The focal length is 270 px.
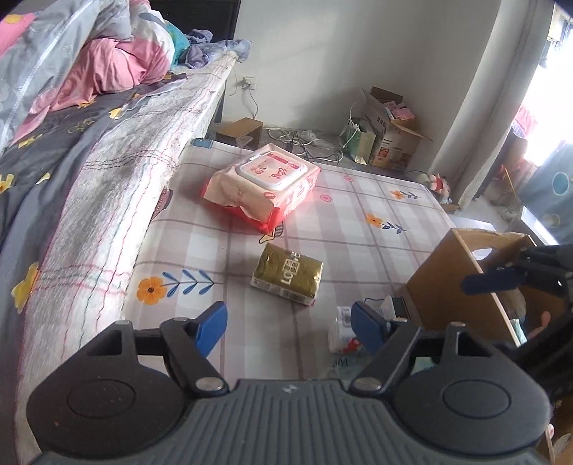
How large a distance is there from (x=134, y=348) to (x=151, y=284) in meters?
0.228

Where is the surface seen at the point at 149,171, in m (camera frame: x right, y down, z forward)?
(-0.199, -0.103, 0.335)

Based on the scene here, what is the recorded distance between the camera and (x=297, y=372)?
9.92 inches

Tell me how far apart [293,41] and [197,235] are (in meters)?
1.672

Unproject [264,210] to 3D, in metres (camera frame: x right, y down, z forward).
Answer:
(-0.033, -0.044, 0.351)

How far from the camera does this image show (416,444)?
0.037 m

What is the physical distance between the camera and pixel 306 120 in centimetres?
181.6

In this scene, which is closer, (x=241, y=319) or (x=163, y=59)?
(x=241, y=319)

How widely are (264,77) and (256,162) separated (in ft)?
4.995

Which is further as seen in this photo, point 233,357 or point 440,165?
point 440,165

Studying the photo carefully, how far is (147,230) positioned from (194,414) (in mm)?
326

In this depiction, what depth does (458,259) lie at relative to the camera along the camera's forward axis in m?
0.274

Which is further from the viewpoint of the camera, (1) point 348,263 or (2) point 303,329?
(1) point 348,263

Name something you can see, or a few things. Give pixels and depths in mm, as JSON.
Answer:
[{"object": "brown cardboard box", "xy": [451, 283], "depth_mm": 283}, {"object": "glossy red-and-white plastic wipes pack", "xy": [263, 186], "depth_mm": 362}]

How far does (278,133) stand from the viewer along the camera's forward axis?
1.717 m

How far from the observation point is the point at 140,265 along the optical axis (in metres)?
0.283

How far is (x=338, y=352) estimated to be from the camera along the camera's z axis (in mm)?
256

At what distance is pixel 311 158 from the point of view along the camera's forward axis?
156.4 centimetres
